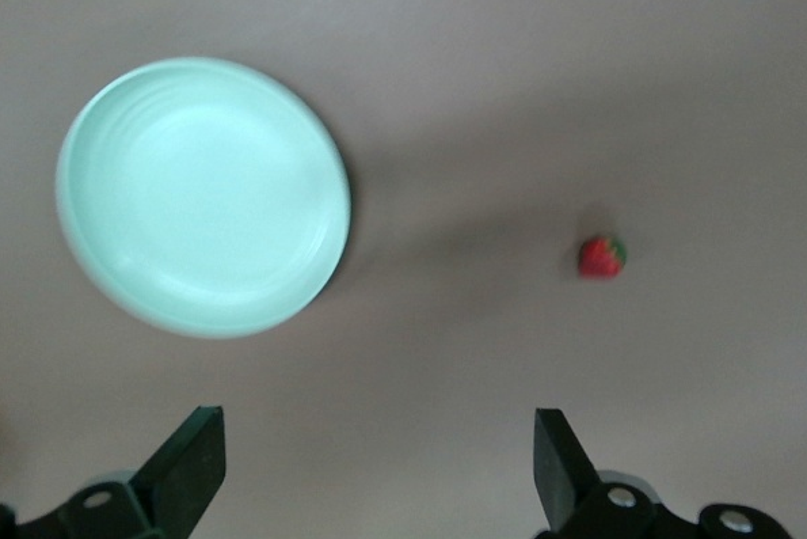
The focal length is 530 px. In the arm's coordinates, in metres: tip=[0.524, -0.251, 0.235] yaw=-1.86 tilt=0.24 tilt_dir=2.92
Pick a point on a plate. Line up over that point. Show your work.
Plate: pixel (301, 160)
Going straight down, the gripper lands at: (393, 200)
Offset right in the picture ≈ -0.064 m
Offset up in the picture ≈ 0.033 m
Picture right, in the arm's axes = (cos(yaw), sin(yaw)) = (cos(-1.86), sin(-1.86)) = (-0.285, -0.958)
Picture up, in the arm's axes = (-sin(yaw), cos(yaw)) = (0.958, -0.285)
Move = offset right × picture right + offset up × picture up = -0.064 × (-0.285, -0.958) + 0.033 × (0.958, -0.285) = (0.050, 0.052) m
Target = tip + move = (0.524, -0.251) + (0.050, 0.052) = (0.574, -0.199) m
Length of the move = √(0.050² + 0.052²) = 0.072 m
Lined up already (within 0.02 m)? 0.072 ≥ 0.02, so no
